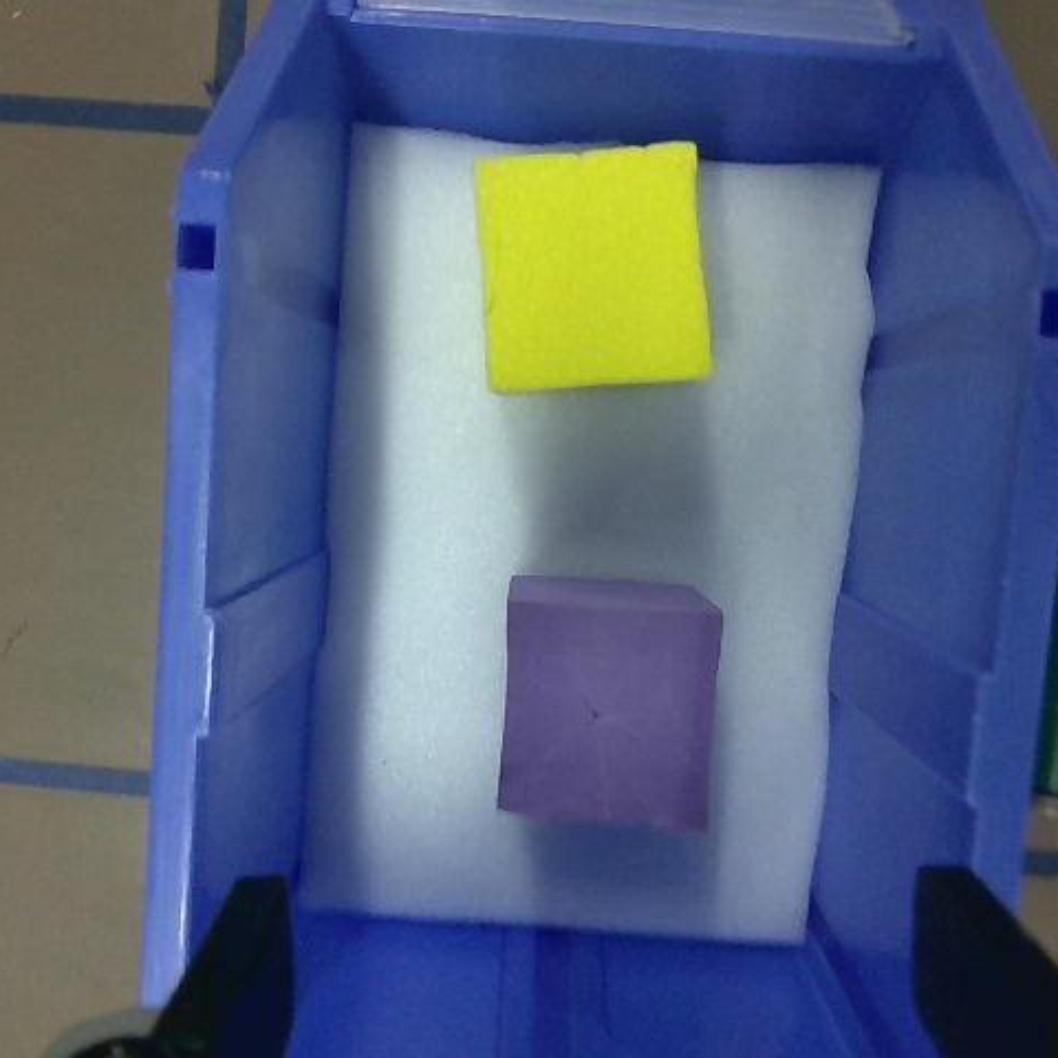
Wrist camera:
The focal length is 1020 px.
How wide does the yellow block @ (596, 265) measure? 5.6 cm wide.
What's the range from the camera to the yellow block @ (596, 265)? It's about 26.6 cm away.
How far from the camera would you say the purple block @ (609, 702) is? Somewhere near 27.5 cm.
